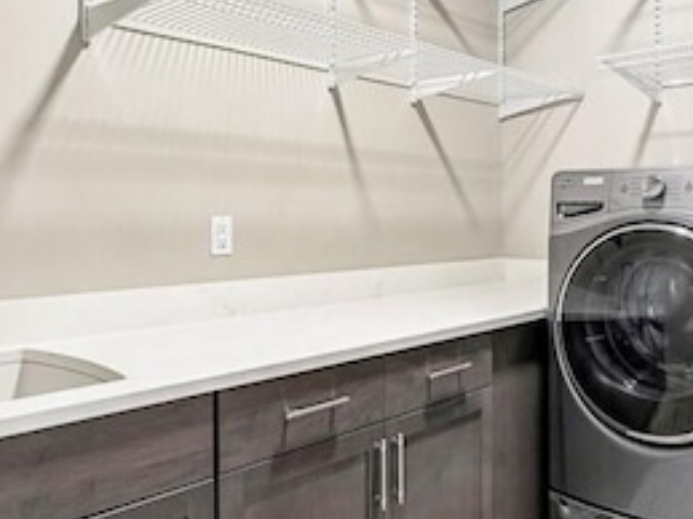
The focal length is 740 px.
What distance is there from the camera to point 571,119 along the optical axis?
9.22 ft

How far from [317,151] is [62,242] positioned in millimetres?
827

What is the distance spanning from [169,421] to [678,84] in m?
2.07

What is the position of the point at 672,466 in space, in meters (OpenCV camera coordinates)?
(0.83, 0.52, 1.78)

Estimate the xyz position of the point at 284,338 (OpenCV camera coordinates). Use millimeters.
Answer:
(-128, 178, 1764)

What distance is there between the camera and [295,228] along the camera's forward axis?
231 cm

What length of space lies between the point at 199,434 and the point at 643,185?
1251mm

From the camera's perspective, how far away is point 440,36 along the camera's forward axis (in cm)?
274

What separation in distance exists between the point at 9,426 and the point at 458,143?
2.06 meters

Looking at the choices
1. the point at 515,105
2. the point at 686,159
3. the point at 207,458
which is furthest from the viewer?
the point at 515,105

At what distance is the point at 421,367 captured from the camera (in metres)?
1.78

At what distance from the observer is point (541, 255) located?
9.64 feet

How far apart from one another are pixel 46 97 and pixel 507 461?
4.87 feet

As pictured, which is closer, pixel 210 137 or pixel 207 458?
pixel 207 458

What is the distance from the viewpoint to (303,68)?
2317 mm

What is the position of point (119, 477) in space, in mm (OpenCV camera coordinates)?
(-357, 352, 1305)

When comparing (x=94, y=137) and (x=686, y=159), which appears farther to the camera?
(x=686, y=159)

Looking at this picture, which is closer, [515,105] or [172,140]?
[172,140]

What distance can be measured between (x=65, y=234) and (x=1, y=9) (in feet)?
1.68

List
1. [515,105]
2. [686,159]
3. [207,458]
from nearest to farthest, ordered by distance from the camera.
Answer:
1. [207,458]
2. [686,159]
3. [515,105]

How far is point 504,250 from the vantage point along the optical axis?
3.09 meters

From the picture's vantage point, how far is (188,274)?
206 cm

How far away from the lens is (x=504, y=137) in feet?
10.0
